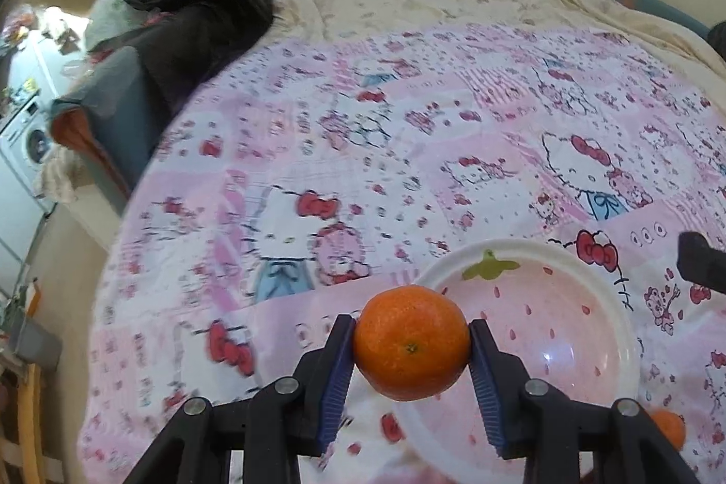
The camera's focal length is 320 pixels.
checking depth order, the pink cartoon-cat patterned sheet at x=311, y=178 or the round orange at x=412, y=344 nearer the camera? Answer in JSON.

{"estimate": "round orange"}

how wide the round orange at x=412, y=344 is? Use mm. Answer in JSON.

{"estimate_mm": 39}

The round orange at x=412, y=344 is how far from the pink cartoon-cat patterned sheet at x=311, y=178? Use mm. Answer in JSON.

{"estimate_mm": 258}

